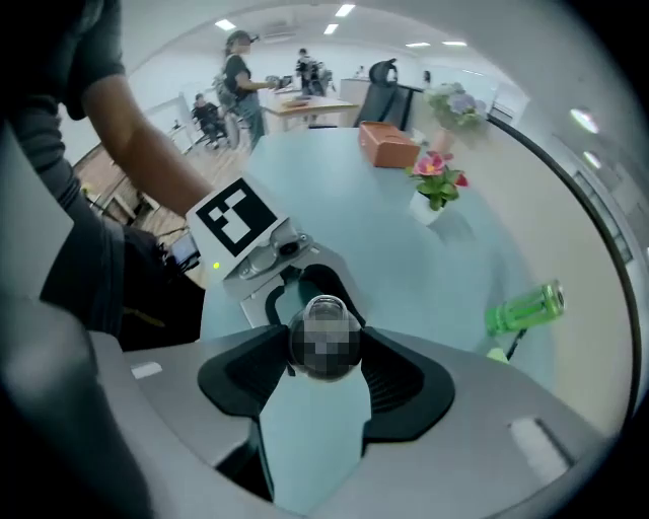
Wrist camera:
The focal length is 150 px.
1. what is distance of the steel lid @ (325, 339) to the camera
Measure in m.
0.090
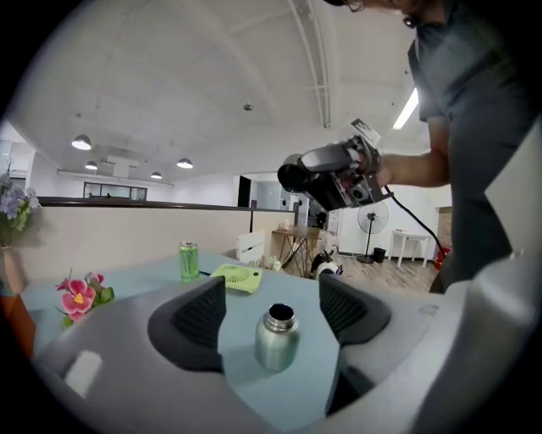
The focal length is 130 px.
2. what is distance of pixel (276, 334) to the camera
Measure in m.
0.128
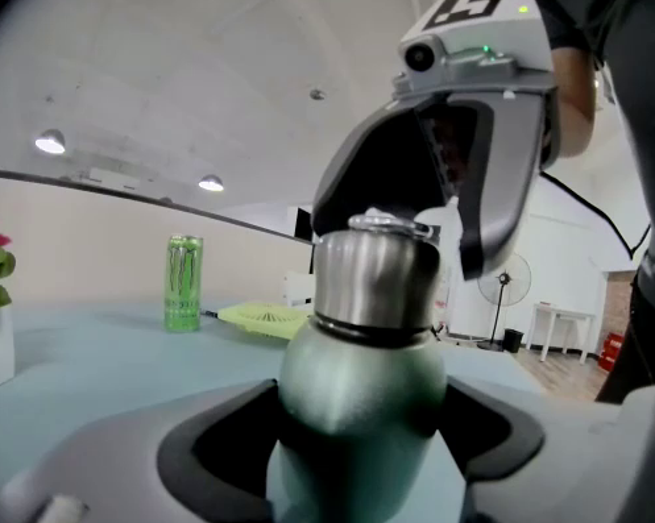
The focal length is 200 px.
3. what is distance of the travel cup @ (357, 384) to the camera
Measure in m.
0.069
